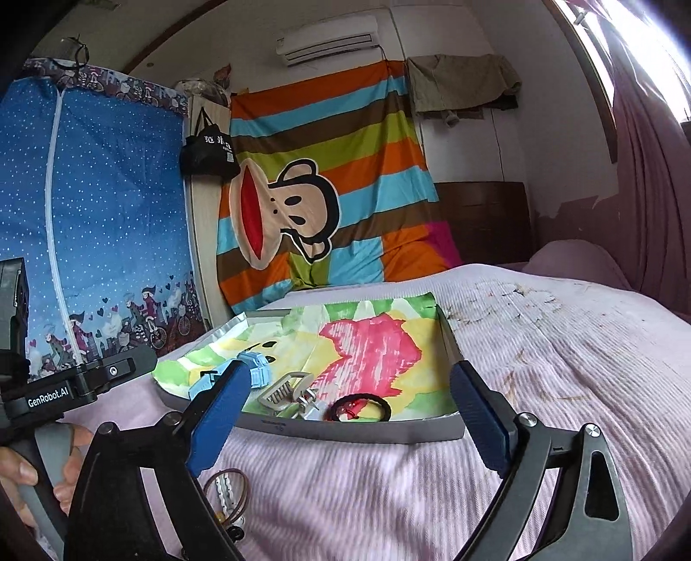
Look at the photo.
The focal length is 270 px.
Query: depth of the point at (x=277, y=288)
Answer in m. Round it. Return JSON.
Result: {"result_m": 1.3}
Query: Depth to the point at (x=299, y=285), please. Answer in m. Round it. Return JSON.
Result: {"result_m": 1.4}
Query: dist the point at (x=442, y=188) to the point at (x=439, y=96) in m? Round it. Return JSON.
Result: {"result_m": 0.6}
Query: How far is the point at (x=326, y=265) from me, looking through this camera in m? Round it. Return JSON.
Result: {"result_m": 1.4}
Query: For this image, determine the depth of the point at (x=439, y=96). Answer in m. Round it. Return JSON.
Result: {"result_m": 1.3}
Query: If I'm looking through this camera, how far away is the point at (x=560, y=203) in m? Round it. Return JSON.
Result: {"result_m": 1.0}
